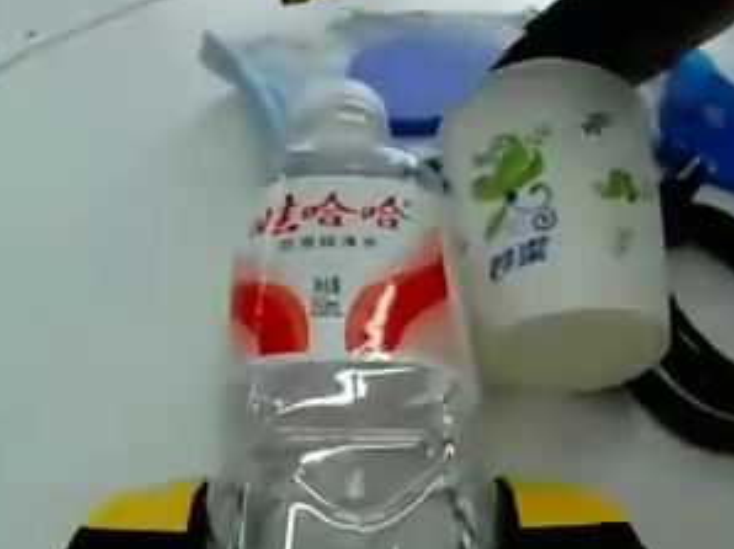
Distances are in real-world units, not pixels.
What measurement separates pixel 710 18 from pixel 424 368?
0.14m

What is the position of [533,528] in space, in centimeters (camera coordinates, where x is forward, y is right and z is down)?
(8.7, 3.2, 4.8)

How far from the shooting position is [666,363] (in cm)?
14.8

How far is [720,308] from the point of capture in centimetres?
17.4

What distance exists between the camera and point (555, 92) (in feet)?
0.45

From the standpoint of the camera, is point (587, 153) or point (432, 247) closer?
point (432, 247)

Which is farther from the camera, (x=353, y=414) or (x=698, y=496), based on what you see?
(x=698, y=496)

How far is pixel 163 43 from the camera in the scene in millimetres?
274

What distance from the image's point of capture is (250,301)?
0.314 ft

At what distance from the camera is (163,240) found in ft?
0.58

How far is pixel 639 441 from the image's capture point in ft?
0.46

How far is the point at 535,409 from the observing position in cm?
14.6

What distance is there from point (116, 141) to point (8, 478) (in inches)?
6.06

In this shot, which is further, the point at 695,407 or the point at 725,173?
the point at 725,173

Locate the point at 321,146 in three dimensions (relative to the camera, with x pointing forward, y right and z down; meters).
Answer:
(0.115, -0.010, -0.029)

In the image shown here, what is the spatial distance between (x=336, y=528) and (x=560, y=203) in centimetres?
8.9

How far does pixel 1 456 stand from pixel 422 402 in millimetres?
127
